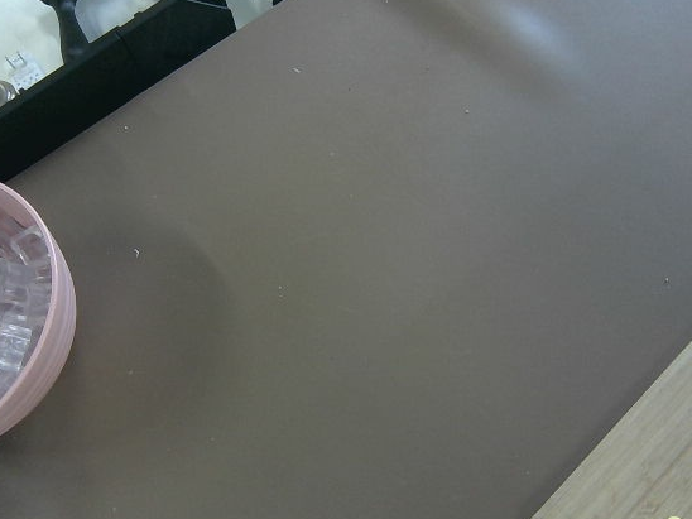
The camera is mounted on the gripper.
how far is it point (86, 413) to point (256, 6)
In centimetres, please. 46.9
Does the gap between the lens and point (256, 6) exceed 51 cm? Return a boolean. true
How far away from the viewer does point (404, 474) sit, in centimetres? 40.4
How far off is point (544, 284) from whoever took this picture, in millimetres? 452
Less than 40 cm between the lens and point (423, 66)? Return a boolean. false
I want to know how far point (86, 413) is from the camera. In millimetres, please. 431
